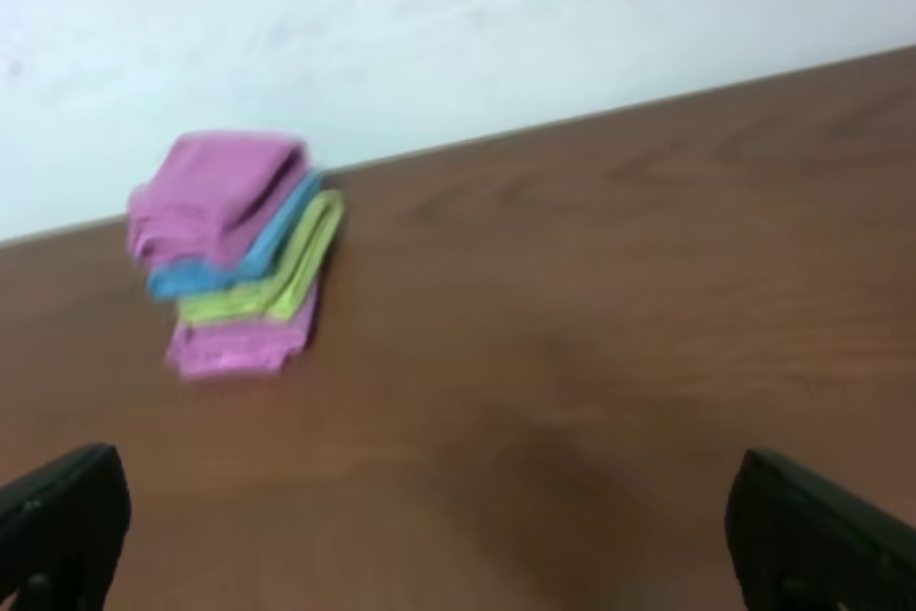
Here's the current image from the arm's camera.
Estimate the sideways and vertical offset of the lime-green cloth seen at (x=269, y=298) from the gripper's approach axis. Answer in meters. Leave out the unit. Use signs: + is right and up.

[-0.122, -0.195]

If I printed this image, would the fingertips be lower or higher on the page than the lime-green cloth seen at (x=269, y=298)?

lower

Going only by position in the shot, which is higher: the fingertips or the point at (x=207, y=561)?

the fingertips

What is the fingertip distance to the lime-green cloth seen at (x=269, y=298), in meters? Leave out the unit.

0.446

